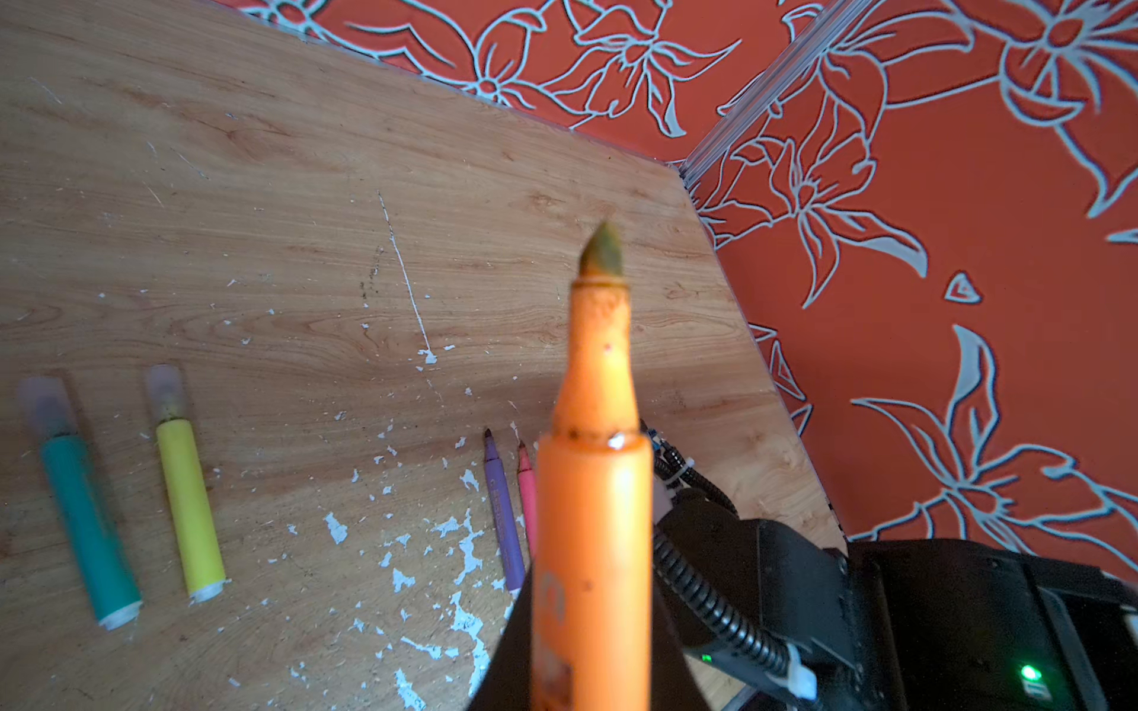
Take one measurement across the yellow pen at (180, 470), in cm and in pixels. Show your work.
Physical size ≈ 13.7 cm
Edges: (158, 365), (209, 598)
Size in pixels = sqrt((209 - 158)^2 + (598 - 365)^2) = 239 px
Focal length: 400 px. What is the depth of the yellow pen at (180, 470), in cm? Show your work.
Distance from the camera = focal length * physical size / size in pixels = 400 * 13.7 / 239 = 22.9 cm
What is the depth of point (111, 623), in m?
0.20
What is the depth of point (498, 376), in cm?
38.7
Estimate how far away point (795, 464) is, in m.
0.59
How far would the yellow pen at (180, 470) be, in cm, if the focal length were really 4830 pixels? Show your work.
Distance from the camera = focal length * physical size / size in pixels = 4830 * 13.7 / 239 = 276.9 cm
